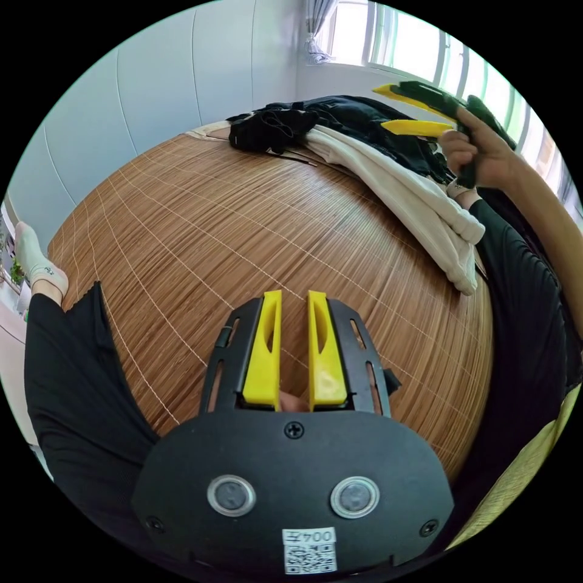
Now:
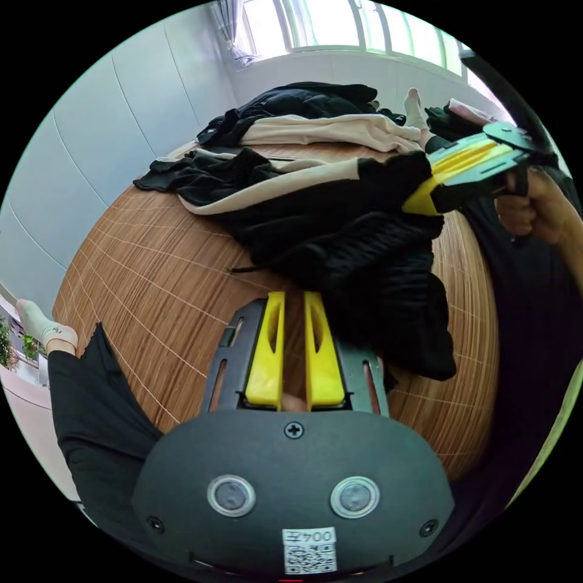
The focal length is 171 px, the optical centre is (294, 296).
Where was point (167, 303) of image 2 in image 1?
[196, 292]
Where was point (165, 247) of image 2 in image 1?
[202, 222]
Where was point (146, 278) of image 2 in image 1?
[170, 250]
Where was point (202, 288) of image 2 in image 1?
[245, 289]
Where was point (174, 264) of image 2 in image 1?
[212, 247]
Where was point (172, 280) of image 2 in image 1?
[206, 266]
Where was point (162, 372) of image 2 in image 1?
[175, 372]
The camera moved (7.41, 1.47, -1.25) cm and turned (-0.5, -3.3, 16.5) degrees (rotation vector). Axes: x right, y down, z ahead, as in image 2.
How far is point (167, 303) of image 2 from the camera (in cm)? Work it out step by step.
In image 1: (196, 292)
Lens distortion: too large to triangulate
Estimated depth ~ 19.8 cm
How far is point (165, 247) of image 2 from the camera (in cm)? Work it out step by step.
In image 1: (202, 222)
Lens distortion: too large to triangulate
Estimated depth ~ 24.6 cm
